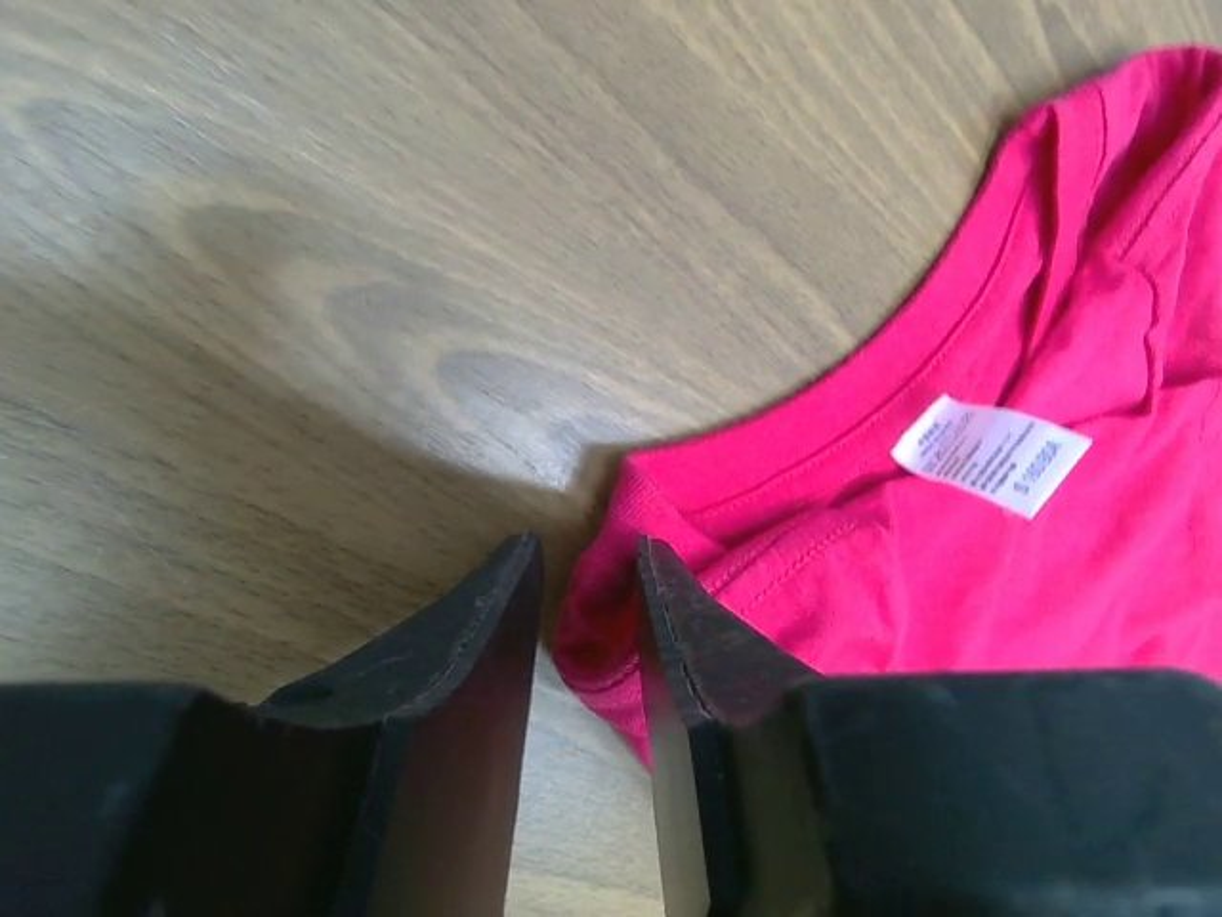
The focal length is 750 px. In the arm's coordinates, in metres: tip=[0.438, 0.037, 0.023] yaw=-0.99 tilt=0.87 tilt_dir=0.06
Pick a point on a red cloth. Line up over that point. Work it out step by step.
Red cloth: pixel (1066, 306)
Where the gripper would land: (569, 542)
Offset right in the picture ≈ 0.155 m
Offset up in the picture ≈ 0.052 m
Picture right, in the arm's axes = (cos(yaw), sin(yaw)) = (cos(-0.99), sin(-0.99)) = (0.549, -0.836)
Picture up, in the arm's axes = (-sin(yaw), cos(yaw)) = (0.836, 0.549)
Move = offset right · picture right + offset up · picture up = 0.155 · (0.549, -0.836) + 0.052 · (0.836, 0.549) = (0.129, -0.101) m
New position = tip + move = (0.438, 0.037) + (0.129, -0.101) = (0.567, -0.064) m
Length of the move = √(0.129² + (-0.101)²) = 0.164 m
Already lined up (within 0.02 m)? 0.164 ≥ 0.02, so no
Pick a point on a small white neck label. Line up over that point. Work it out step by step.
Small white neck label: pixel (999, 453)
Where the gripper would land: (569, 542)
Offset right in the picture ≈ 0.100 m
Offset up in the picture ≈ 0.014 m
Picture right, in the arm's axes = (cos(yaw), sin(yaw)) = (cos(-0.99), sin(-0.99)) = (0.549, -0.836)
Picture up, in the arm's axes = (-sin(yaw), cos(yaw)) = (0.836, 0.549)
Move = offset right · picture right + offset up · picture up = 0.100 · (0.549, -0.836) + 0.014 · (0.836, 0.549) = (0.067, -0.076) m
New position = tip + move = (0.438, 0.037) + (0.067, -0.076) = (0.505, -0.039) m
Length of the move = √(0.067² + (-0.076)²) = 0.101 m
Already lined up (within 0.02 m)? 0.101 ≥ 0.02, so no
